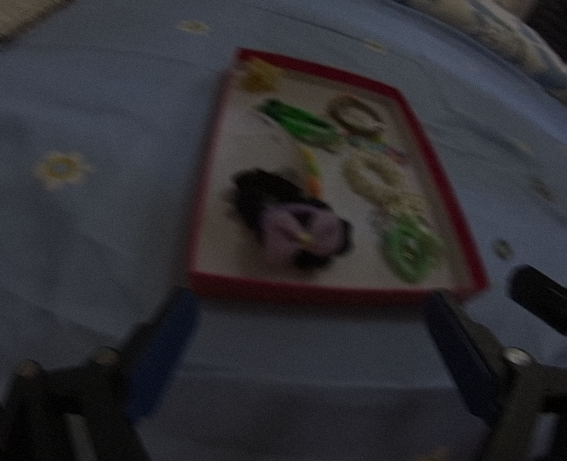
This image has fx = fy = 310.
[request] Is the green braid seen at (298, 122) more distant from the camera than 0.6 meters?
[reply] nope
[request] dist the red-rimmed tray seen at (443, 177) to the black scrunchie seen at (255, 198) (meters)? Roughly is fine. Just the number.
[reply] 0.19
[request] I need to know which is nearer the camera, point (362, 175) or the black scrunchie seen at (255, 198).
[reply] black scrunchie seen at (255, 198)
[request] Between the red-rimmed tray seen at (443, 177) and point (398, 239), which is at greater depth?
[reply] red-rimmed tray seen at (443, 177)
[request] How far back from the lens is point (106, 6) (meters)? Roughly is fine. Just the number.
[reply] 0.36
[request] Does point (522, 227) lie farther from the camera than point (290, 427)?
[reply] yep
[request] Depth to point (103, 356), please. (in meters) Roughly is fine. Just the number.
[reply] 0.07
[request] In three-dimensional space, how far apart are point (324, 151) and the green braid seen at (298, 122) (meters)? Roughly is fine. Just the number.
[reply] 0.04
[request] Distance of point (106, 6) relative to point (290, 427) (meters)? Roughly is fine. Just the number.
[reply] 0.61
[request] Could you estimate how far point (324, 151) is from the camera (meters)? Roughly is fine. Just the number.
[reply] 0.29
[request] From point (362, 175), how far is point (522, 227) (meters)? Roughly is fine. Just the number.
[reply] 0.24
